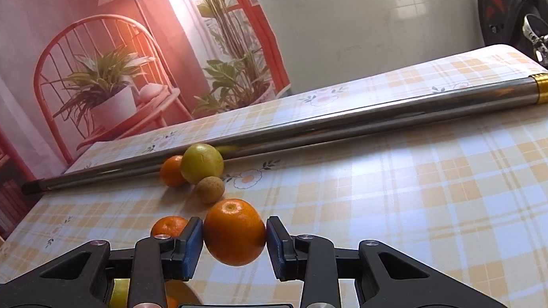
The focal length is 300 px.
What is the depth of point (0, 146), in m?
0.61
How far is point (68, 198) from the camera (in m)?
0.47
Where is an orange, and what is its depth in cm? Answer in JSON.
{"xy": [234, 231], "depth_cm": 12.9}
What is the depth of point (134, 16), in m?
0.80
